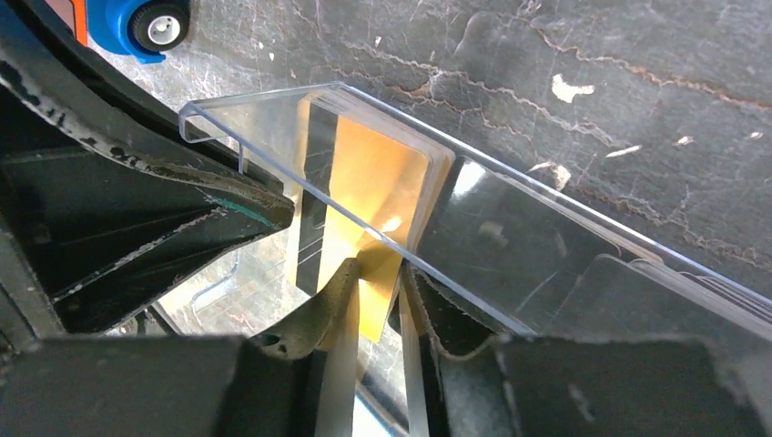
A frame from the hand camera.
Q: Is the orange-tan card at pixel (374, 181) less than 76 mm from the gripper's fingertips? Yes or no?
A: Yes.
